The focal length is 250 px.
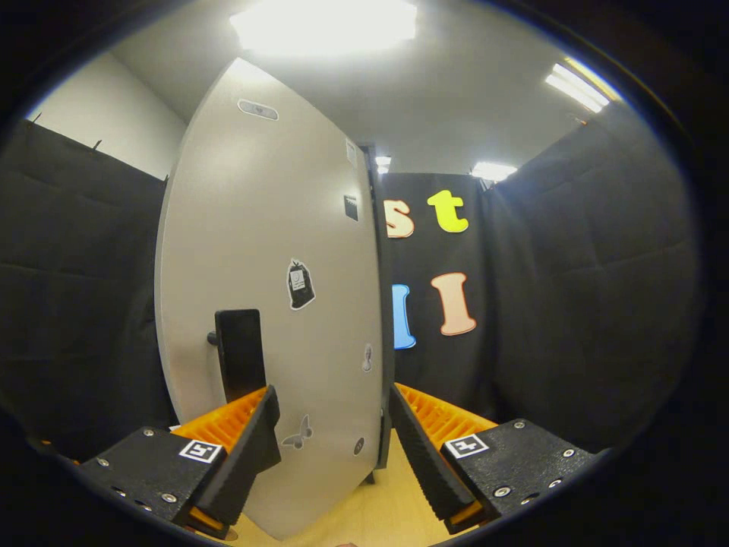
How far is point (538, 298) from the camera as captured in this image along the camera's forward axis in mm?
774

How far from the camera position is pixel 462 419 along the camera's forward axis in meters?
0.09

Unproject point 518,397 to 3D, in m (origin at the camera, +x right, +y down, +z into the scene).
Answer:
(0.655, 0.553, 0.721)

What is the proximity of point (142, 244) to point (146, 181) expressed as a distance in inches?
18.08

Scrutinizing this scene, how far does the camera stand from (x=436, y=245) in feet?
3.49

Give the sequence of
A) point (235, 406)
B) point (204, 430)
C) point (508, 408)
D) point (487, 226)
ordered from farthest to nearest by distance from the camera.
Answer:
point (487, 226)
point (508, 408)
point (235, 406)
point (204, 430)

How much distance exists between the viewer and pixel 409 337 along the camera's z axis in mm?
936

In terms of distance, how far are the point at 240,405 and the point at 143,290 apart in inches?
42.20

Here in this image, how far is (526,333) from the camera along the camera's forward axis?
78.6 cm

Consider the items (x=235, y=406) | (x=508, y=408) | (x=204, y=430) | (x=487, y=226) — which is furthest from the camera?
(x=487, y=226)

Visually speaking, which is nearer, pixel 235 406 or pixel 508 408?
pixel 235 406

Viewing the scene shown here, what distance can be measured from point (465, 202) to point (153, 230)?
157.1 centimetres

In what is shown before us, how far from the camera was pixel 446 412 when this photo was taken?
0.10 m

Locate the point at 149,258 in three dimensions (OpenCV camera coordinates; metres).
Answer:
(-0.954, -0.086, 0.771)

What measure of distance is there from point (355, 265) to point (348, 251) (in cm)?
2.7

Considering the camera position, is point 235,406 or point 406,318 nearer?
point 235,406

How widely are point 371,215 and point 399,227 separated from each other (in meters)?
0.68

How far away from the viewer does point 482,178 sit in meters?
1.19

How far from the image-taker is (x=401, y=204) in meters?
1.13

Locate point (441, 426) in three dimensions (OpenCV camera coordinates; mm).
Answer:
(39, 80, 89)

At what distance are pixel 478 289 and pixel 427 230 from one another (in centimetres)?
38.2

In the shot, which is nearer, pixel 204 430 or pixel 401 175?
pixel 204 430

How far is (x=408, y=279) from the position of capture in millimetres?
1010
